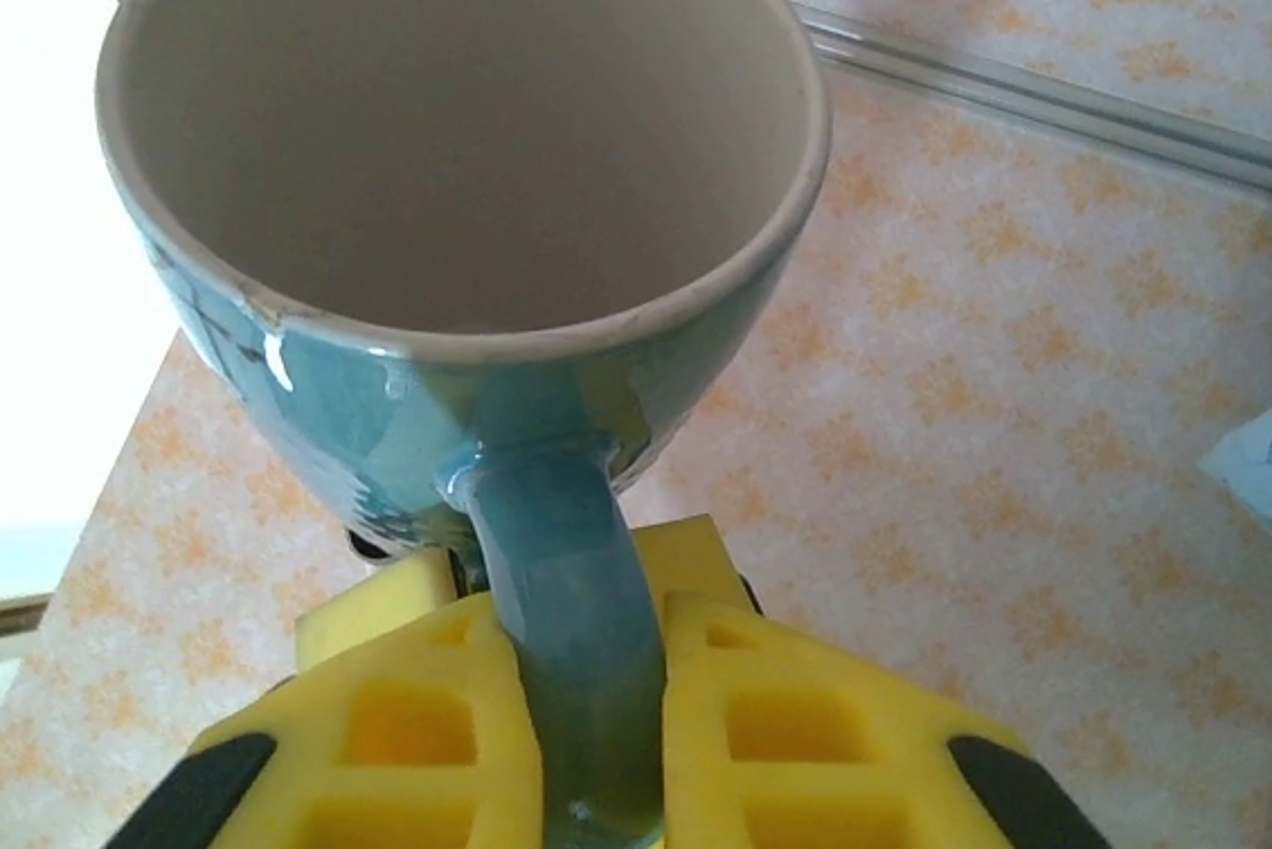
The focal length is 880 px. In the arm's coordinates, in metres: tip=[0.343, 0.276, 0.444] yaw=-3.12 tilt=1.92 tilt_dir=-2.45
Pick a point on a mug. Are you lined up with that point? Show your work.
Mug: pixel (469, 131)
Going straight down, the gripper lands at: (613, 636)
Offset right in the image ~ 0.064 m, after correcting for the viewing angle (in raw pixels, the point is left of the landing spot)
Offset up in the image ~ 0.017 m
Image right, in the arm's axes = (cos(yaw), sin(yaw)) = (cos(-3.12), sin(-3.12)) = (-1.000, -0.022)
Image up, in the arm's axes = (-sin(yaw), cos(yaw)) = (0.022, -1.000)
Move = offset right * image right + offset up * image up = 0.064 * (-1.000, -0.022) + 0.017 * (0.022, -1.000) = (-0.064, -0.018) m
New position = tip + move = (0.343, 0.276) + (-0.064, -0.018) = (0.279, 0.258) m
Distance to move = sqrt((-0.064)**2 + (-0.018)**2) = 0.066 m
Lined up (within 0.02 m)? 0.066 >= 0.02, so no
